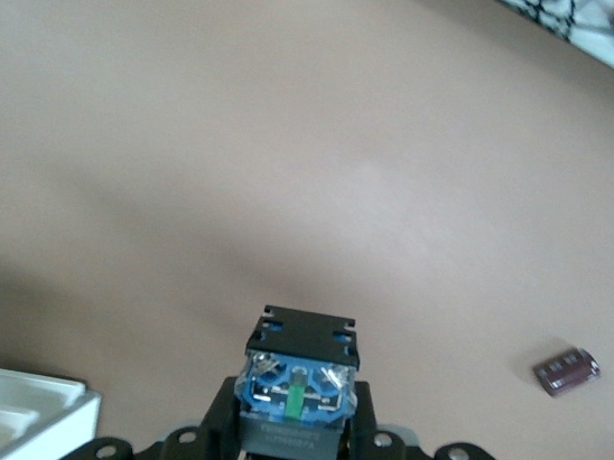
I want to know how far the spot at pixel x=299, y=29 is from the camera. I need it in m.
0.447

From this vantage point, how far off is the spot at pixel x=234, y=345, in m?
0.456

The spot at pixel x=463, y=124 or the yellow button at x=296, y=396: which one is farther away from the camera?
spot at pixel x=463, y=124

